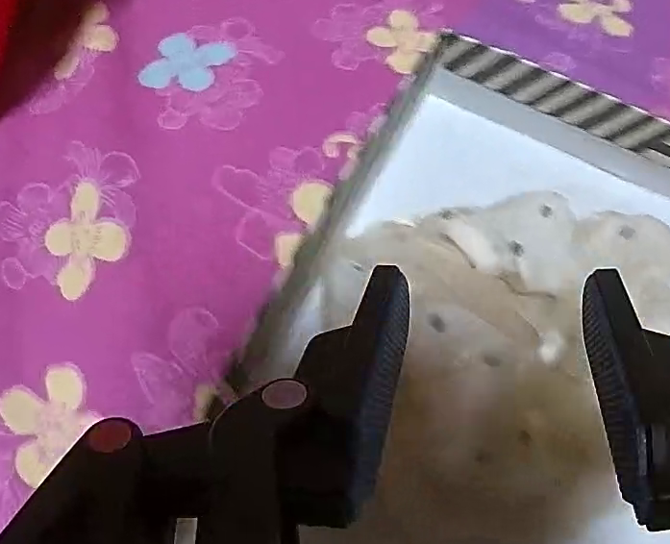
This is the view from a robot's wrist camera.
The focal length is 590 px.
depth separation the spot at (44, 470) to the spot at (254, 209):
45 mm
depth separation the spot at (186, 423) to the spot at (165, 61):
61 mm
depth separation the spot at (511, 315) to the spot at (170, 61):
80 mm
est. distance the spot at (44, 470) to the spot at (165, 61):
171 mm
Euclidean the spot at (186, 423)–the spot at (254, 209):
80 mm
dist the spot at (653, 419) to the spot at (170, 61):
233 mm
